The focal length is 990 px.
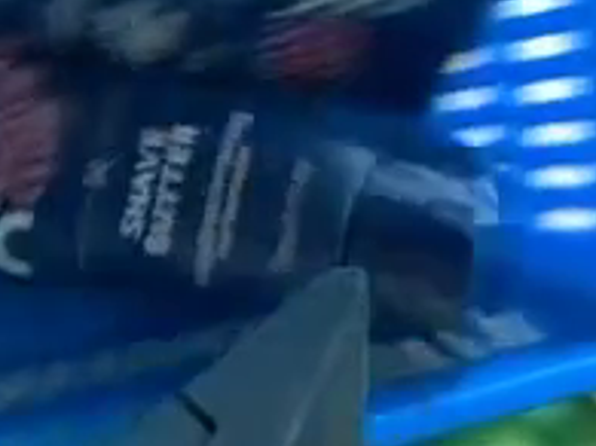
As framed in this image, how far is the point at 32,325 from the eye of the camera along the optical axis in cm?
15.9

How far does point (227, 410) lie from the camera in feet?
0.245

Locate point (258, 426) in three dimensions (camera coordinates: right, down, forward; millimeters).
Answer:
(-3, 14, 72)

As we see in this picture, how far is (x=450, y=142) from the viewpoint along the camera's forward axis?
170 mm

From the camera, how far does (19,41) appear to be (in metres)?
0.157

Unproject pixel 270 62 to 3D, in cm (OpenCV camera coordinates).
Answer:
(-0.4, -2.6, 16.1)

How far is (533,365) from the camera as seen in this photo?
14.9 cm

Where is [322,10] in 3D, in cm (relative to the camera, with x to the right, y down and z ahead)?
(0.4, -3.5, 16.3)

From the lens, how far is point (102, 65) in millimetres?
157

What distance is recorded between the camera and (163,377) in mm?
160

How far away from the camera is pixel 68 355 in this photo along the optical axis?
0.160 m

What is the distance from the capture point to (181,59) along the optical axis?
0.159m
